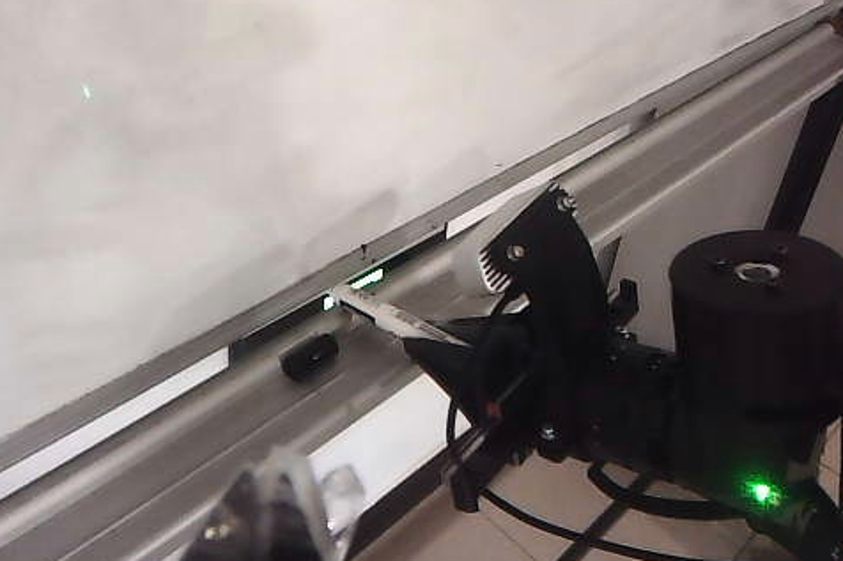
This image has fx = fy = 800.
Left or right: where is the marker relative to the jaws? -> Right.
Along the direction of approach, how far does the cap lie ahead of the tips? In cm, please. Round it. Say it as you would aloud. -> Twenty-nine centimetres.
